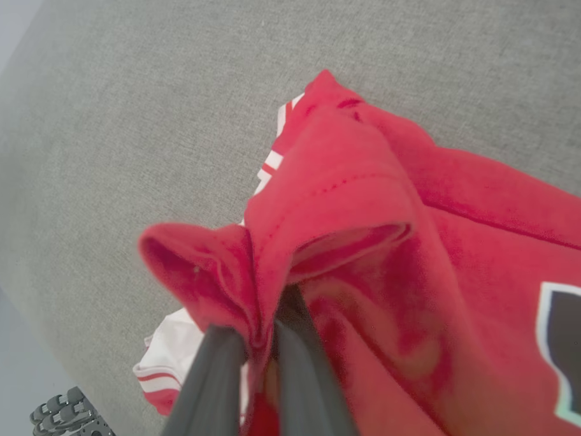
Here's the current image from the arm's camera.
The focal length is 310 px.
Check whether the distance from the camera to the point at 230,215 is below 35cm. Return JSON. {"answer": true}
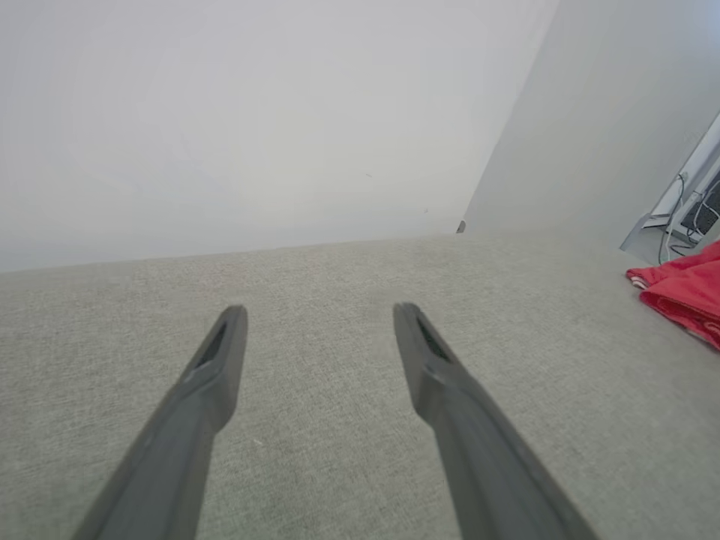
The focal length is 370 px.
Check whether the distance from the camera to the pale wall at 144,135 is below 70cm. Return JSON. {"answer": true}
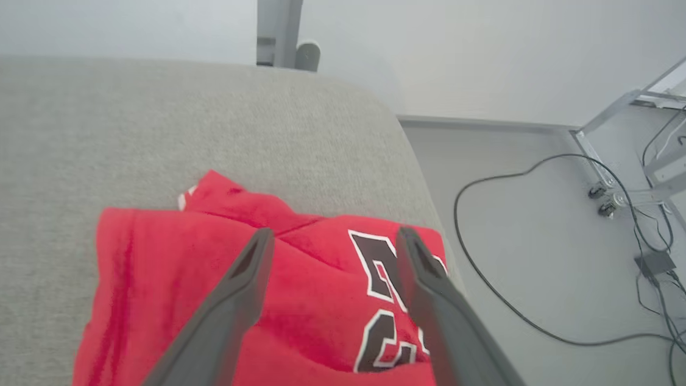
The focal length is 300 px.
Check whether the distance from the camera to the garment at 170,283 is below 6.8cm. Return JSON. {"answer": false}
